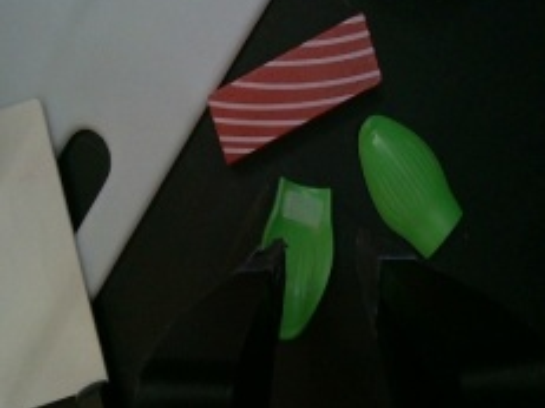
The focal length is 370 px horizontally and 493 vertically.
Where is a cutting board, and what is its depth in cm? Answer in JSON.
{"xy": [123, 24], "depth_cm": 16.7}
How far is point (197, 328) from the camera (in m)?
0.09
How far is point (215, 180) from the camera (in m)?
0.17
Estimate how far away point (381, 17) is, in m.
0.17
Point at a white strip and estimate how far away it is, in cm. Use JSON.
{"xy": [369, 74], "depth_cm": 16.4}
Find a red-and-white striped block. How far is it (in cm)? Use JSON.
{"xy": [338, 64], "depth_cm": 16.3}
